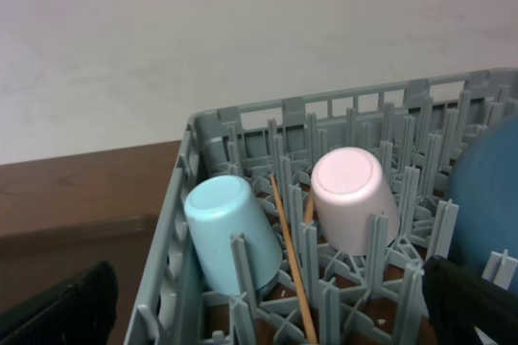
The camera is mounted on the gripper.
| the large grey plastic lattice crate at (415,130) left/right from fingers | right by 0.227 metres |
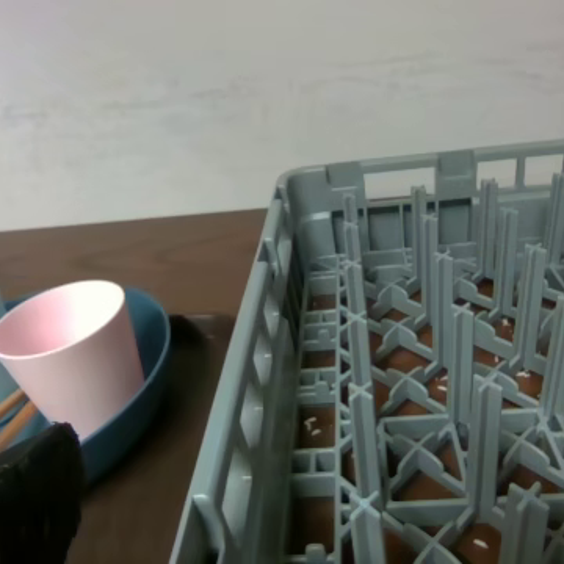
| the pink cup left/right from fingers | left by 0.134 metres |
